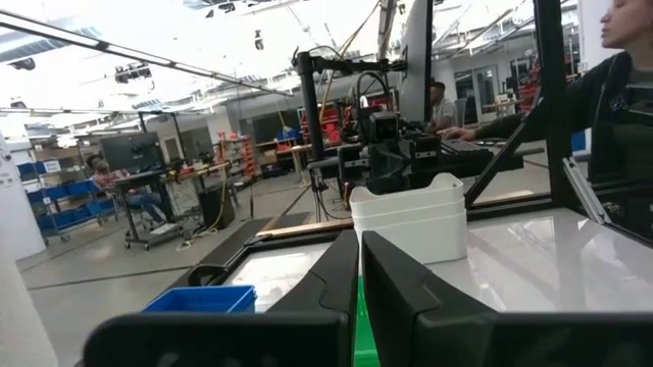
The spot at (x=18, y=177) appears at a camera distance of 3.81 metres.
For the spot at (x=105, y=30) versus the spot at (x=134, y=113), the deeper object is the spot at (x=134, y=113).
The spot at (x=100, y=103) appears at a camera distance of 4.42 metres.
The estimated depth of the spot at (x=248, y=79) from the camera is 4.61 metres.
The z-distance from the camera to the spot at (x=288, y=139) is 4.64 metres.
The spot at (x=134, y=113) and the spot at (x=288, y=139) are 2.19 metres apart.
